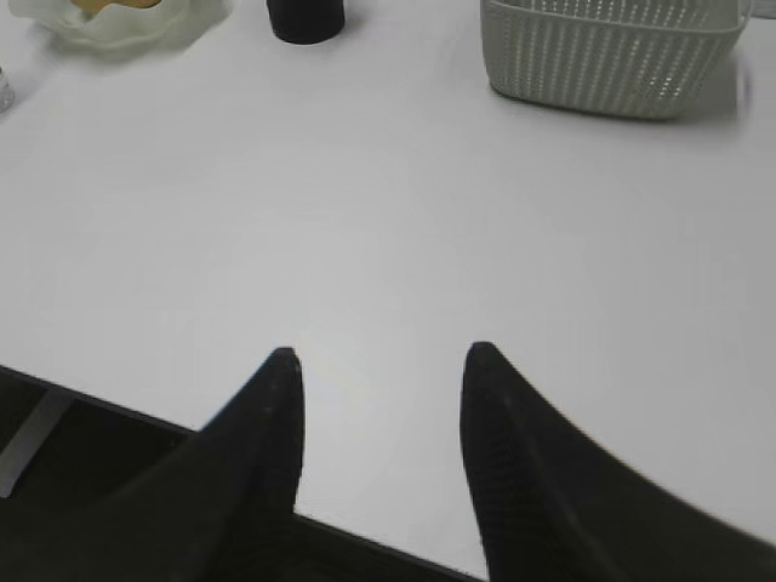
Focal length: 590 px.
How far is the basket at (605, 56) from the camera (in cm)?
44.4
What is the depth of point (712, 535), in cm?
6.1
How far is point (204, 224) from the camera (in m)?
0.453
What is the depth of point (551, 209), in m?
0.443
